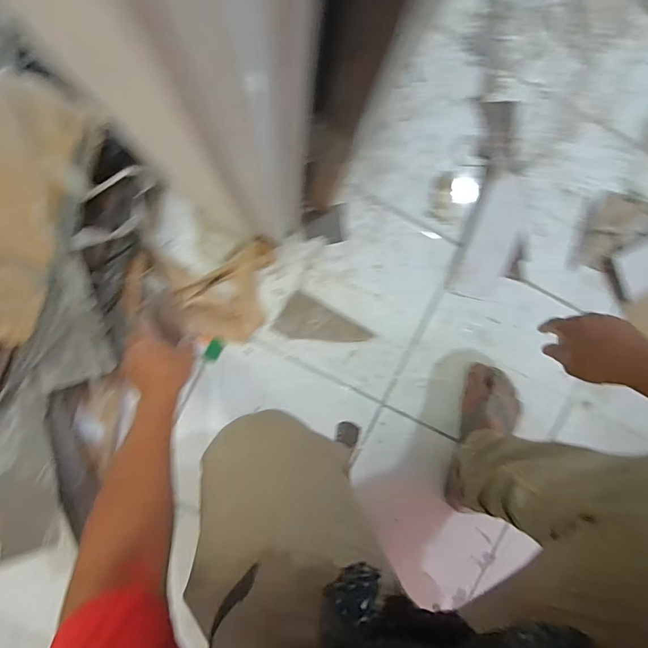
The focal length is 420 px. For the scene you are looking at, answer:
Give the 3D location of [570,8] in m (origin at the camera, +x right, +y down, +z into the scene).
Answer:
(0.425, -0.544, 0.721)

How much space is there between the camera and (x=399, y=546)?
2.527ft

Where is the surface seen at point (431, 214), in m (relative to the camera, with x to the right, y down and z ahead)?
(0.182, -0.185, 0.706)

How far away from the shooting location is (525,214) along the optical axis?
71.4 cm

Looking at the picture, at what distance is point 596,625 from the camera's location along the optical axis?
345mm

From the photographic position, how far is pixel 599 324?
1.606 feet

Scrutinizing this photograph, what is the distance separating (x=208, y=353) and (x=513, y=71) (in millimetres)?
702

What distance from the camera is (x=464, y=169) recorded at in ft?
2.267

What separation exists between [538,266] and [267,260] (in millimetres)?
470

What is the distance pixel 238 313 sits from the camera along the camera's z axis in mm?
687

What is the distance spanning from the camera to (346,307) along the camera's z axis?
71.7cm

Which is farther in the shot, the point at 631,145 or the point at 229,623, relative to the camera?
the point at 631,145

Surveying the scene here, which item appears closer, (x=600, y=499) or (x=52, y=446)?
(x=600, y=499)

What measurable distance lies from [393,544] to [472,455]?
0.266 m

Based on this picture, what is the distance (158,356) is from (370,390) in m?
0.348

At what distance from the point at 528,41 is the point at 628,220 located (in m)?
0.346

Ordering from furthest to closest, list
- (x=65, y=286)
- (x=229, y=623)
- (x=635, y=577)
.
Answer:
(x=65, y=286), (x=229, y=623), (x=635, y=577)

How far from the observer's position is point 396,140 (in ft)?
2.300

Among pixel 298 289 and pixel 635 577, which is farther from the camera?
pixel 298 289

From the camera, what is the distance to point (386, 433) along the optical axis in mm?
725

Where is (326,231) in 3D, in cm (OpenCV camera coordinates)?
(0.4, -15.6, 70.3)

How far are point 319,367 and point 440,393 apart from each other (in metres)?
0.217

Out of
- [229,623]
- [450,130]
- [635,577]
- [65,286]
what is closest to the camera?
[635,577]
